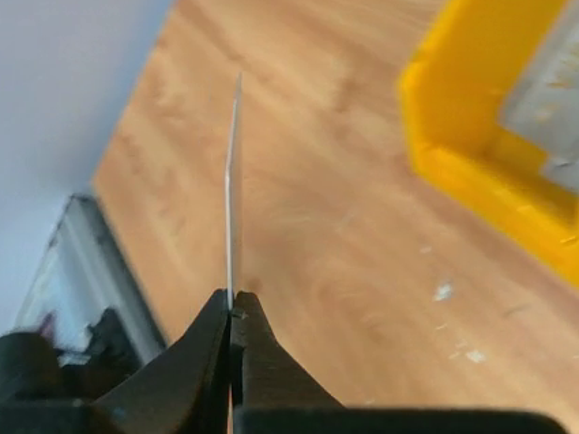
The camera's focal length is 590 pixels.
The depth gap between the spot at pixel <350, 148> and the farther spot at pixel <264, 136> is 7.2 centimetres.
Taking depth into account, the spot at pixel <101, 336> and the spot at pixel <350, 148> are 36.7 centimetres apart.
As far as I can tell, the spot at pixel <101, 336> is 62.5 centimetres from the camera.
